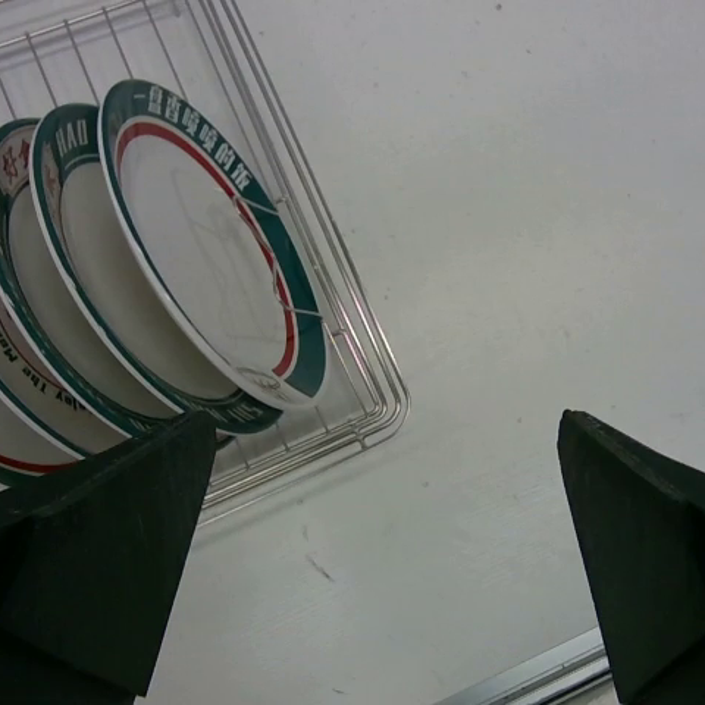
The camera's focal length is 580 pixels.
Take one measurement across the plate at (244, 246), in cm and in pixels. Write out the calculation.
Real span: about 19.0 cm
Opposite edges: (111, 89), (313, 401)
Span in pixels = sqrt((313 - 111)^2 + (401 - 89)^2) = 372 px
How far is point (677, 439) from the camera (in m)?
0.44
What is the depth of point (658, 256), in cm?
45.8
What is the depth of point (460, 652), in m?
0.41
